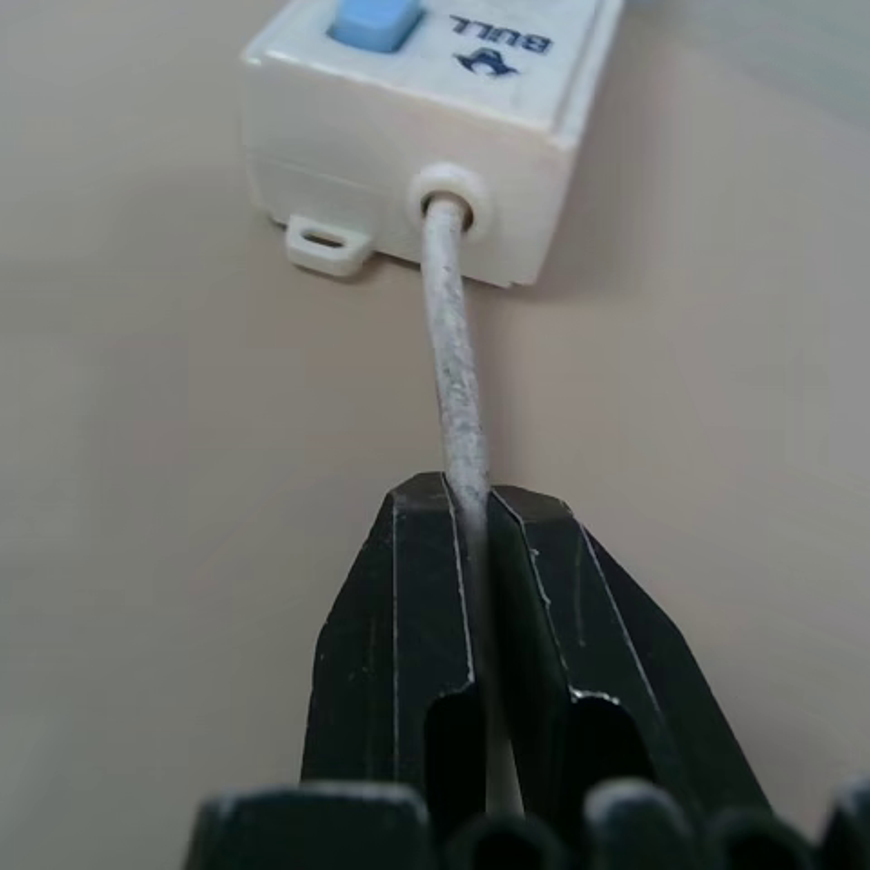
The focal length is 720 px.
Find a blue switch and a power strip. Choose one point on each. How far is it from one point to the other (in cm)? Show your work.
Blue switch: at (370, 31), depth ≈ 12.8 cm
Power strip: at (386, 104), depth ≈ 12.3 cm
Difference in the image plane ≈ 1.6 cm
Depth difference = 12.8 − 12.3 = 0.5 cm
Straight-line distance = √(difference in the image plane² + depth difference²) = √(1.6² + 0.5²) = 1.7 cm
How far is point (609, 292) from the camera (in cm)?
15.3
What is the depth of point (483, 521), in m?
0.086
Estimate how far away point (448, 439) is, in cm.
9.6
